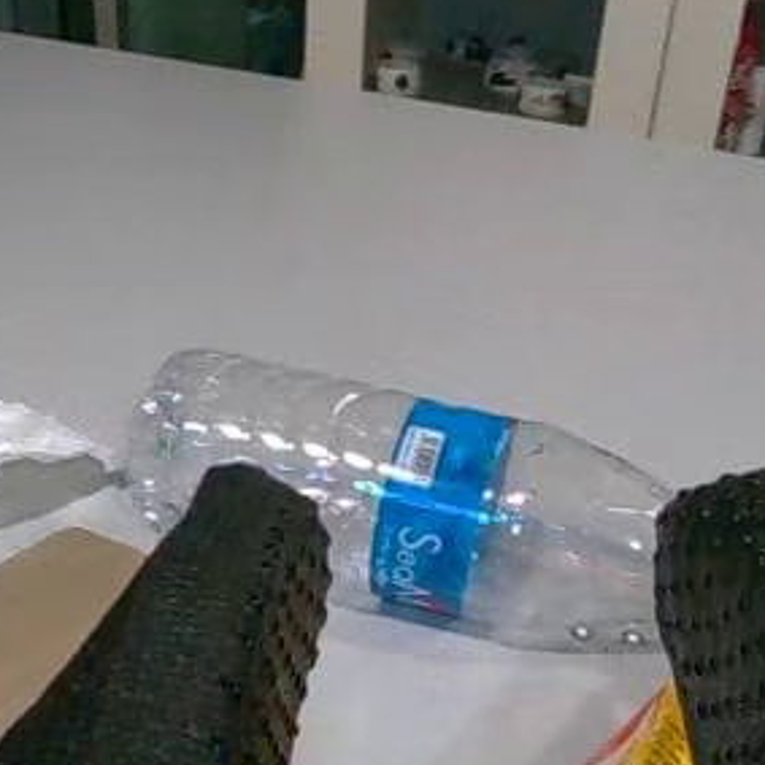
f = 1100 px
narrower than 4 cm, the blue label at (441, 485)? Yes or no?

Yes

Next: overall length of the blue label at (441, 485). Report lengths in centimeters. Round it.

Somewhere around 5 cm.

